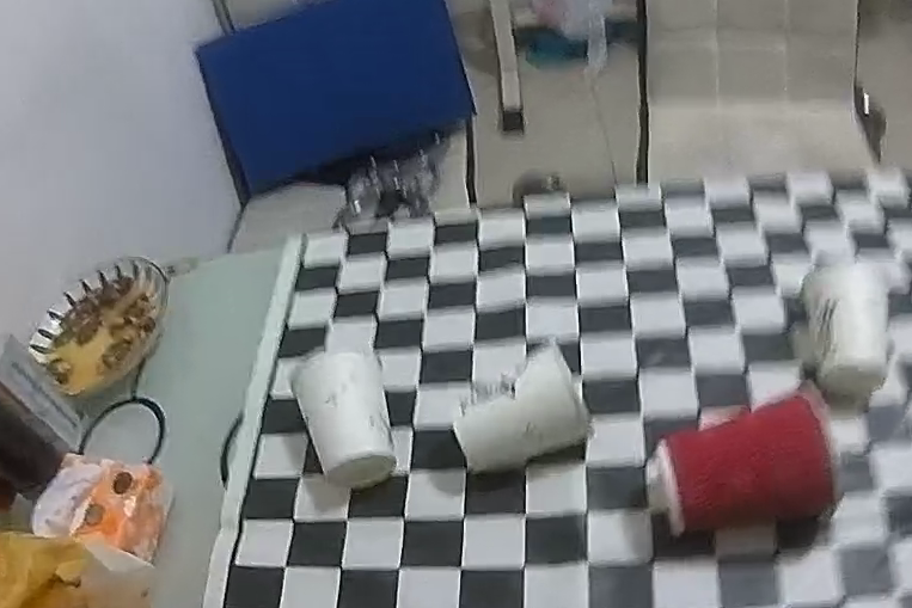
Seen from the camera, which is farther off, the red ribbed paper cup seen at (763, 466) or the white paper cup seen at (338, 386)?

the white paper cup

Is the white paper cup seen at (338, 386) more than 10 cm wide, edge to edge?

nope

Figure out the length of the white paper cup seen at (338, 386). In cm, please. Roughly is fine.

about 11 cm

